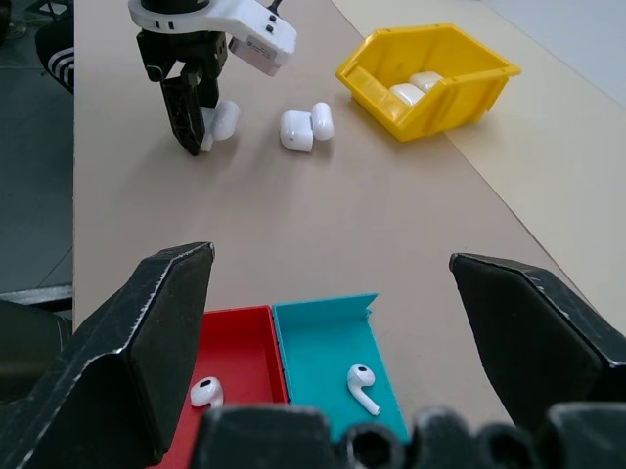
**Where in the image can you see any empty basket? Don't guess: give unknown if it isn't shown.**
unknown

**Where in the image can you see any case? Don't guess: give unknown if it isn't shown.**
[224, 119]

**Find an earbud and give the pixel. Don't guess: give unknown if it isn't shown.**
[361, 375]

